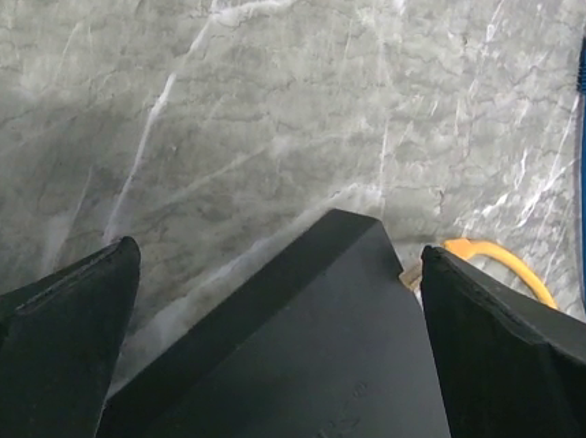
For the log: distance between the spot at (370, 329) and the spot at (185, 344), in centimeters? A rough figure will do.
~6 cm

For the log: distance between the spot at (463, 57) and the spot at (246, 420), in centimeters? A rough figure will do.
~16 cm

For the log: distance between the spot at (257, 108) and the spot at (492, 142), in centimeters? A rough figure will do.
~12 cm

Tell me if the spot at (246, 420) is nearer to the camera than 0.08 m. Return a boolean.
False

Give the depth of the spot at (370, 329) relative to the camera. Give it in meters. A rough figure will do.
Close to 0.18 m.

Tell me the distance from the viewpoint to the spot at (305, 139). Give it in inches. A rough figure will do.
Looks like 7 in.

